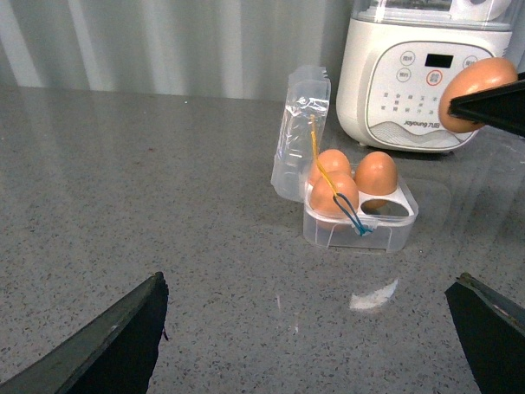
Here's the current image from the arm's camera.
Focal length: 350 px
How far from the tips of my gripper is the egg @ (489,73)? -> approx. 0.191 meters
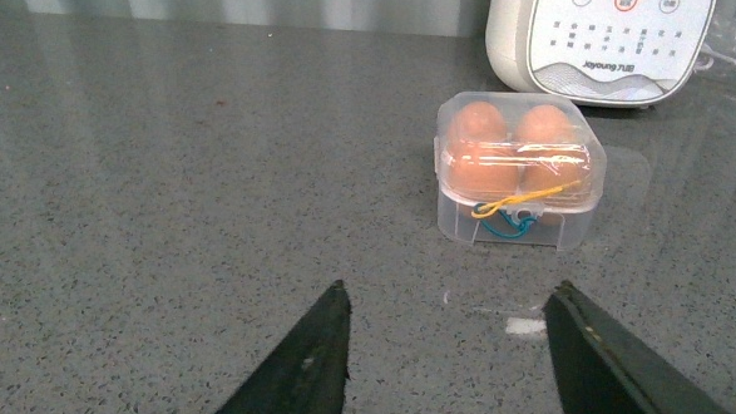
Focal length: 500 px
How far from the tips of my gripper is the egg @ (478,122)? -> approx. 0.242 meters
